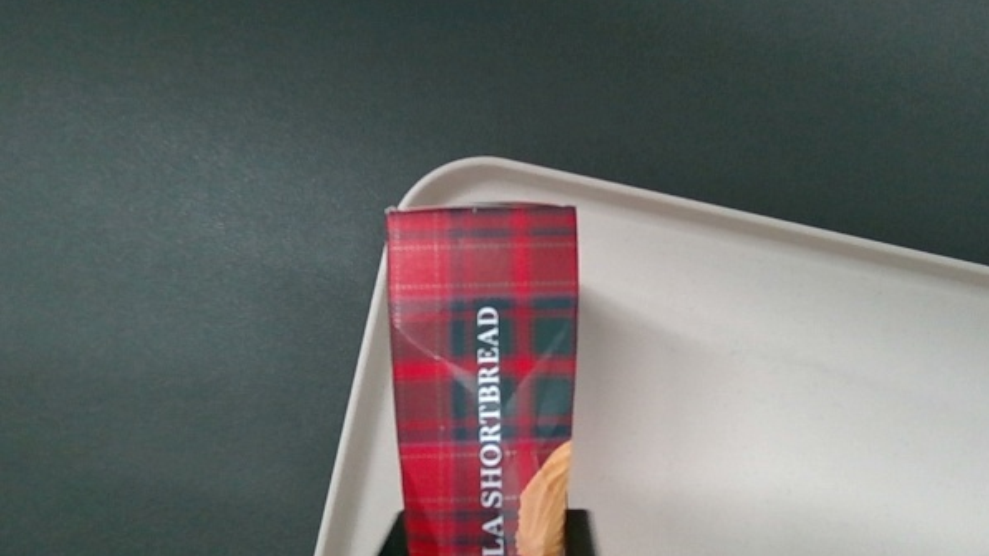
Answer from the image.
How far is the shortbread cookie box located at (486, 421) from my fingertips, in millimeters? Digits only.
47
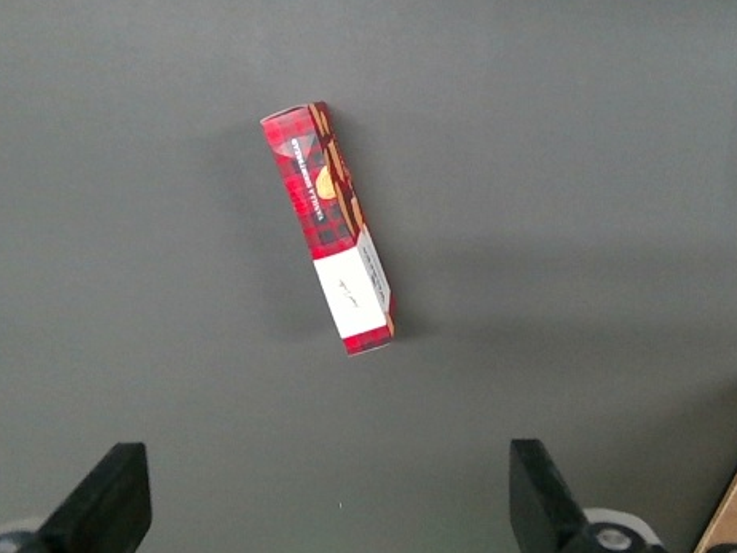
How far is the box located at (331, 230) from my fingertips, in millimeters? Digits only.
351
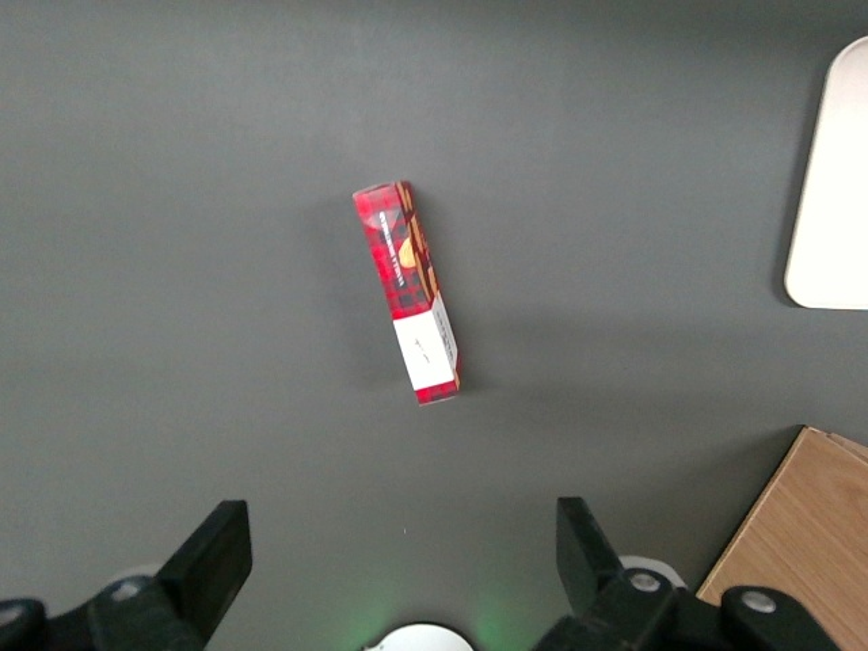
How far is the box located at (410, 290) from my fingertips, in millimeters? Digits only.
340
